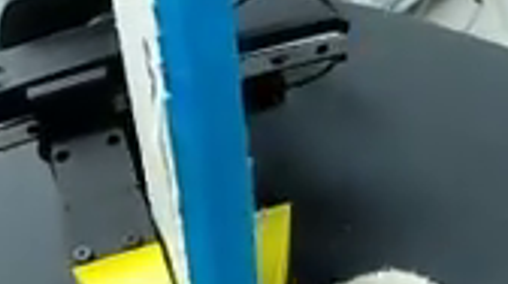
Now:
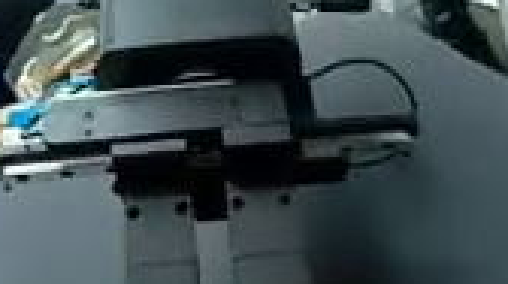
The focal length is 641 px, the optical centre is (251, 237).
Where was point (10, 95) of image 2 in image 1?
out of view
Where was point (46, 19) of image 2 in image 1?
out of view
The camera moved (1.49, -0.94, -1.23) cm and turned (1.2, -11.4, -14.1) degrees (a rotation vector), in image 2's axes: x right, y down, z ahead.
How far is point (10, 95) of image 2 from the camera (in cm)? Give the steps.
Match in image 1: out of view, so can't triangulate
Depth by eye ≈ 419.5 cm
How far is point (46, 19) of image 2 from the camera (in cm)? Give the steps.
Match in image 1: out of view, so can't triangulate
Depth by eye ≈ 146.1 cm
